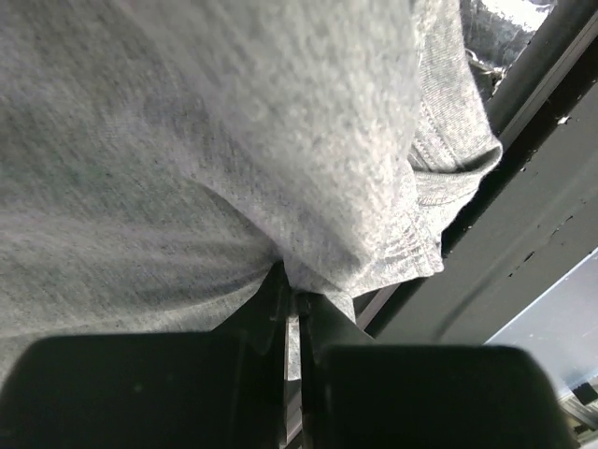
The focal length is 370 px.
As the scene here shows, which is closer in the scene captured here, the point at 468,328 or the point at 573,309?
the point at 468,328

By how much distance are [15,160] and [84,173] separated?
0.056 ft

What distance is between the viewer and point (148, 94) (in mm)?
97

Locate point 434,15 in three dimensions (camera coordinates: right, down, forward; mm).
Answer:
(39, -61, 104)

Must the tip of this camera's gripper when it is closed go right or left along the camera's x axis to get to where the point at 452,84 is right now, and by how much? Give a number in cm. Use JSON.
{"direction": "right", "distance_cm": 5.4}

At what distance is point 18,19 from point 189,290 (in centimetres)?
10.6

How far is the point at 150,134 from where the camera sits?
0.106 metres

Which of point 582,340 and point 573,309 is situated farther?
point 582,340

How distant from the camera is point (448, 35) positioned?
0.359 ft

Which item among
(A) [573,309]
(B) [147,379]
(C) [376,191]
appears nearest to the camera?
(B) [147,379]

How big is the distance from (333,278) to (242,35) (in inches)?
3.05

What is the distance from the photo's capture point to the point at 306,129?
8.7cm

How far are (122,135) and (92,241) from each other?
4.4 cm

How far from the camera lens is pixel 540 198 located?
7.35 inches

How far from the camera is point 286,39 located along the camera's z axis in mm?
73

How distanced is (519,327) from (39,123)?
1.137 ft

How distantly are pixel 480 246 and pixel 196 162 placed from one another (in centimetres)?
16.5

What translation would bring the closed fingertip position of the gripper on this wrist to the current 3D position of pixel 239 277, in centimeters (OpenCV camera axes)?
(-2.3, 0.1, 0.2)

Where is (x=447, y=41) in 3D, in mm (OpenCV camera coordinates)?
(45, -57, 111)

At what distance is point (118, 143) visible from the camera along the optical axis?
10.7cm

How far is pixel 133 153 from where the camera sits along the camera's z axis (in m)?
0.110

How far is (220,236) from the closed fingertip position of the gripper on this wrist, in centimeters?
3.5

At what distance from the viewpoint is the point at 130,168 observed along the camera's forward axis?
113 mm

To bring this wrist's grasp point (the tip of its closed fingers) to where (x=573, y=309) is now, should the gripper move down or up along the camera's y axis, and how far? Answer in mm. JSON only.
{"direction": "down", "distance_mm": 50}

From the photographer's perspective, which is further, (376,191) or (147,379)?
(376,191)

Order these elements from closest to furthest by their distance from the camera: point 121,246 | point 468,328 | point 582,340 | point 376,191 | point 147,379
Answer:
point 147,379 < point 376,191 < point 121,246 < point 468,328 < point 582,340

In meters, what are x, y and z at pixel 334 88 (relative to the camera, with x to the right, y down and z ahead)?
(0.008, -0.032, 0.082)
